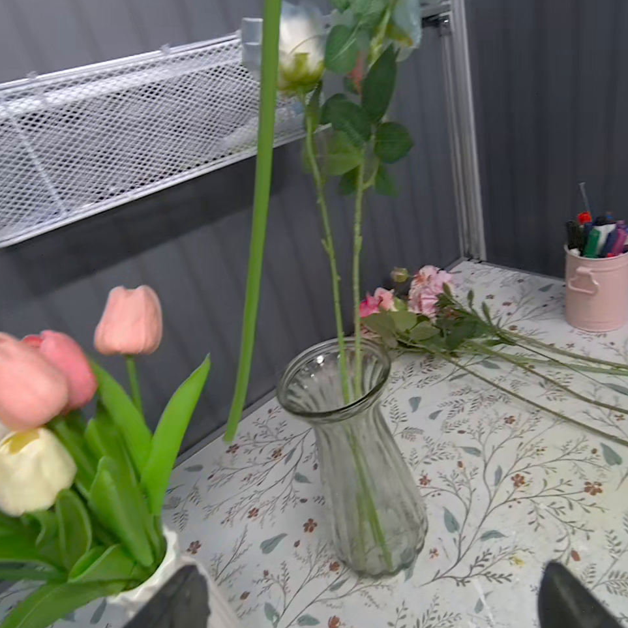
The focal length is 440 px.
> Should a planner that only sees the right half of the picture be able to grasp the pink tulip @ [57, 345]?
no
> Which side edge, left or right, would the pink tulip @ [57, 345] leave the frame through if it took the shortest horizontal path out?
left
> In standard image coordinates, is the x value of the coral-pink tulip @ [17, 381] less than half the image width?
yes
